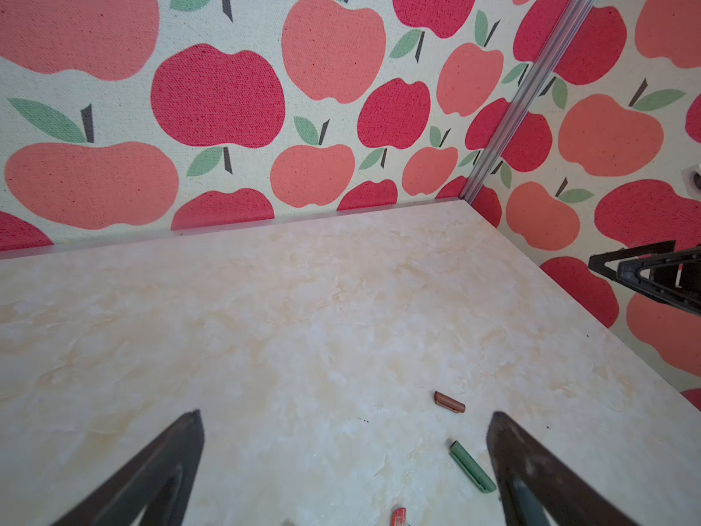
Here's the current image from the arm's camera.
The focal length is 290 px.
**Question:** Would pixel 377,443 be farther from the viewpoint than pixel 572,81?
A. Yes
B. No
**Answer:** B. No

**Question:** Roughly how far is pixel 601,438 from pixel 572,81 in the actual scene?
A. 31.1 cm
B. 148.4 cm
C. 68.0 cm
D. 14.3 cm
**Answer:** C. 68.0 cm

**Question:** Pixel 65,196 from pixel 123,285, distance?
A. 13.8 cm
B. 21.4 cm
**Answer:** A. 13.8 cm

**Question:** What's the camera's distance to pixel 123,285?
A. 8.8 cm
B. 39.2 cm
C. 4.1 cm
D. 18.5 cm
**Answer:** B. 39.2 cm

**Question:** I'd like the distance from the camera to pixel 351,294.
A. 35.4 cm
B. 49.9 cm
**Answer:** B. 49.9 cm

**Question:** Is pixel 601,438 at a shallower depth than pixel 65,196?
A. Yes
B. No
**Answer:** B. No

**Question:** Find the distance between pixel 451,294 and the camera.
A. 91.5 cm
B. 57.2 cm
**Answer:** B. 57.2 cm

